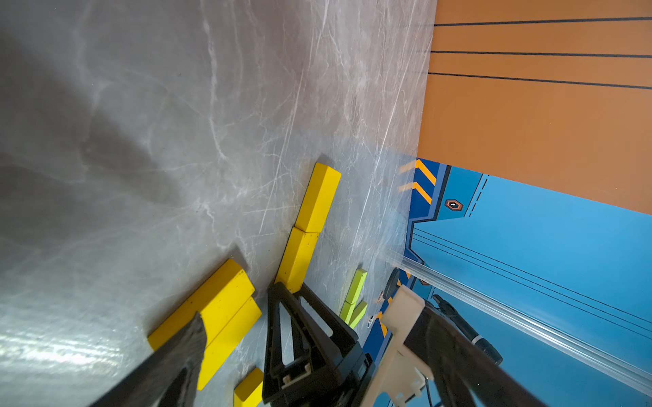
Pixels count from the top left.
> Tell me whether the jaws would still fall short of the lime-green block near (361, 274) once pushed 100 mm along their axis. Answer in JSON.
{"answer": true}
> Would you need to slide right to line up with the lime-green block near (361, 274)? Answer in JSON.
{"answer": true}
> Estimate the straight-line distance from the gripper tips to the yellow block near (322, 185). (Unit: millimeters) Answer in JSON.
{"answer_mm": 130}
